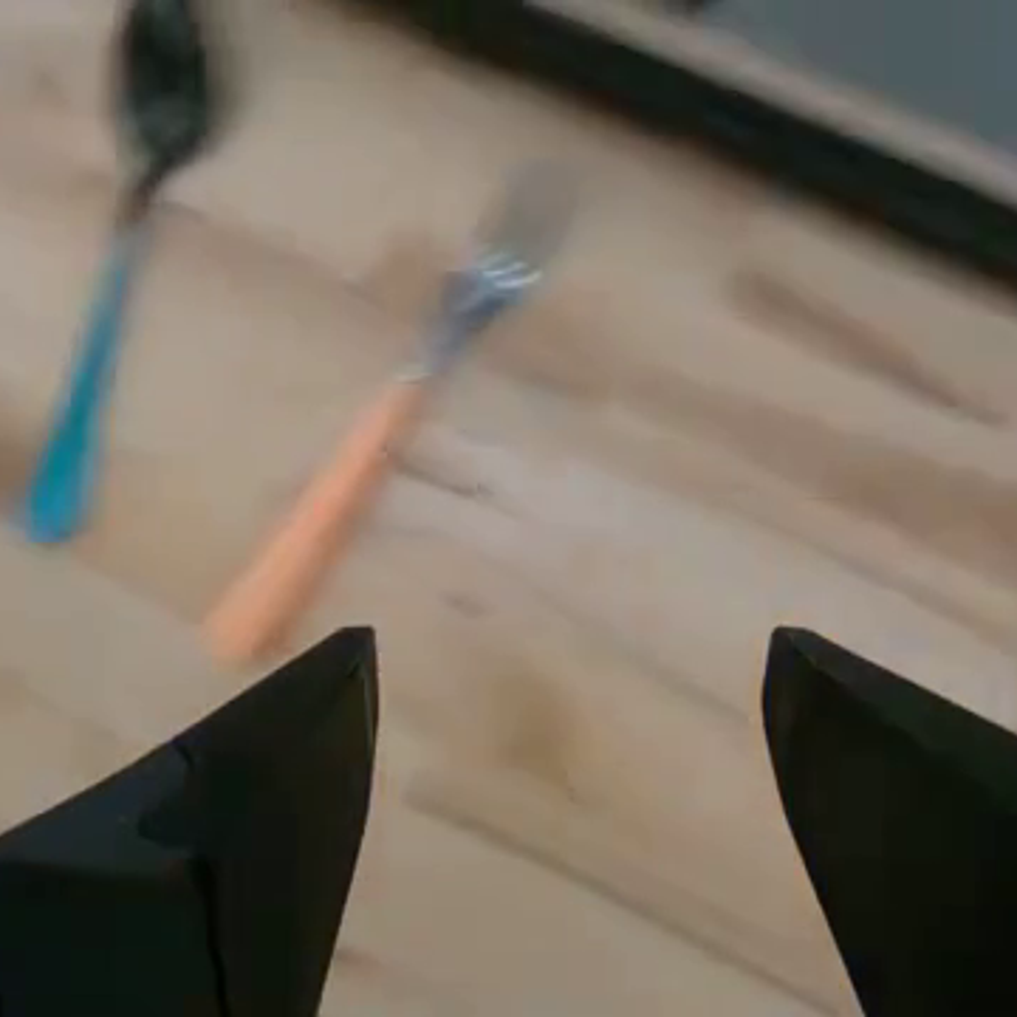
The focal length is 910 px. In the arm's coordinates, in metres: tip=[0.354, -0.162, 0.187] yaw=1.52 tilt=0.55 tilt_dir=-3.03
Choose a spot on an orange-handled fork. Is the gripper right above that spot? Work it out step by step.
Orange-handled fork: pixel (261, 605)
Spot straight below the gripper: (575, 675)
Error right in the image ~ -0.106 m
Error up in the image ~ 0.023 m
Image right, in the arm's axes = (cos(yaw), sin(yaw)) = (cos(1.52), sin(1.52)) = (0.051, 0.999)
Image up, in the arm's axes = (-sin(yaw), cos(yaw)) = (-0.999, 0.051)
Move = error right * image right + error up * image up = -0.106 * (0.051, 0.999) + 0.023 * (-0.999, 0.051) = (-0.028, -0.105) m
Target = tip + move = (0.354, -0.162) + (-0.028, -0.105) = (0.326, -0.267) m
Distance to move = sqrt((-0.028)**2 + (-0.105)**2) = 0.109 m
Lined up (within 0.02 m)? 0.109 >= 0.02, so no
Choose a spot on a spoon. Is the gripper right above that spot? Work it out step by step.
Spoon: pixel (159, 103)
Spot straight below the gripper: (575, 675)
Error right in the image ~ -0.148 m
Error up in the image ~ 0.204 m
Image right, in the arm's axes = (cos(yaw), sin(yaw)) = (cos(1.52), sin(1.52)) = (0.051, 0.999)
Image up, in the arm's axes = (-sin(yaw), cos(yaw)) = (-0.999, 0.051)
Move = error right * image right + error up * image up = -0.148 * (0.051, 0.999) + 0.204 * (-0.999, 0.051) = (-0.211, -0.137) m
Target = tip + move = (0.354, -0.162) + (-0.211, -0.137) = (0.143, -0.299) m
Distance to move = sqrt((-0.211)**2 + (-0.137)**2) = 0.252 m
Lined up (within 0.02 m)? 0.252 >= 0.02, so no
